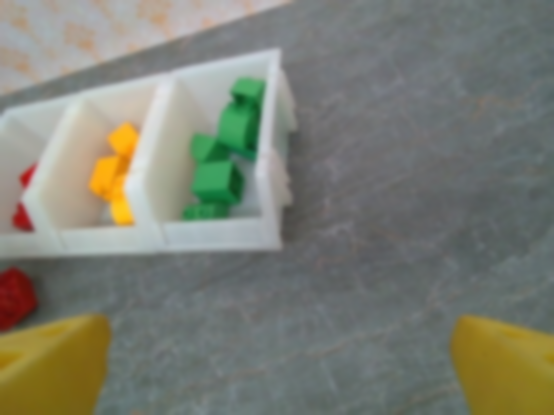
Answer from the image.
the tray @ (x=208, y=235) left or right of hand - left
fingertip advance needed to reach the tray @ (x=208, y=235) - 17 centimetres
